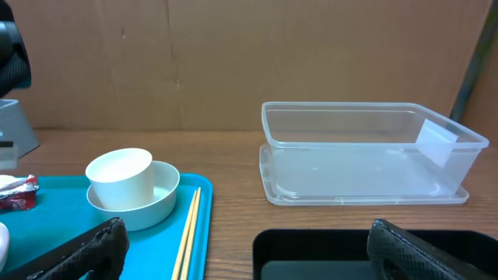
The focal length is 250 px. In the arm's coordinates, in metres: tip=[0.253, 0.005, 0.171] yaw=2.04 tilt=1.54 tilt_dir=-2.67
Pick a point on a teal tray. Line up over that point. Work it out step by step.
Teal tray: at (43, 226)
Spot straight below the gripper: below the picture
Offset right in the picture ≈ -0.275 m
Offset up in the picture ≈ 0.180 m
Picture right, in the arm's axes = (cos(yaw), sin(yaw)) = (cos(2.04), sin(2.04)) = (-0.452, 0.892)
Picture up, in the arm's axes = (-sin(yaw), cos(yaw)) = (-0.892, -0.452)
Move = offset right × picture right + offset up × picture up = -0.275 × (-0.452, 0.892) + 0.180 × (-0.892, -0.452) = (-0.036, -0.327) m
Target = tip + move = (0.253, 0.005) + (-0.036, -0.327) = (0.217, -0.322) m
Length of the move = √((-0.036)² + (-0.327)²) = 0.329 m
Lined up before moving (within 0.02 m)? 0.329 ≥ 0.02, so no
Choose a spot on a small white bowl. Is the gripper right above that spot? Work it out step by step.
Small white bowl: at (142, 217)
Spot straight below the gripper: below the picture
Offset right in the picture ≈ -0.134 m
Offset up in the picture ≈ 0.174 m
Picture right, in the arm's axes = (cos(yaw), sin(yaw)) = (cos(2.04), sin(2.04)) = (-0.452, 0.892)
Picture up, in the arm's axes = (-sin(yaw), cos(yaw)) = (-0.892, -0.452)
Move = offset right × picture right + offset up × picture up = -0.134 × (-0.452, 0.892) + 0.174 × (-0.892, -0.452) = (-0.095, -0.198) m
Target = tip + move = (0.253, 0.005) + (-0.095, -0.198) = (0.158, -0.193) m
Length of the move = √((-0.095)² + (-0.198)²) = 0.220 m
Lined up (within 0.02 m)? 0.220 ≥ 0.02, so no
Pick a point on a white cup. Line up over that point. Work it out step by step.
White cup: at (120, 175)
Spot straight below the gripper: below the picture
Offset right in the picture ≈ -0.154 m
Offset up in the picture ≈ 0.185 m
Picture right, in the arm's axes = (cos(yaw), sin(yaw)) = (cos(2.04), sin(2.04)) = (-0.452, 0.892)
Picture up, in the arm's axes = (-sin(yaw), cos(yaw)) = (-0.892, -0.452)
Move = offset right × picture right + offset up × picture up = -0.154 × (-0.452, 0.892) + 0.185 × (-0.892, -0.452) = (-0.095, -0.221) m
Target = tip + move = (0.253, 0.005) + (-0.095, -0.221) = (0.158, -0.216) m
Length of the move = √((-0.095)² + (-0.221)²) = 0.241 m
Lined up before moving (within 0.02 m)? 0.241 ≥ 0.02, so no
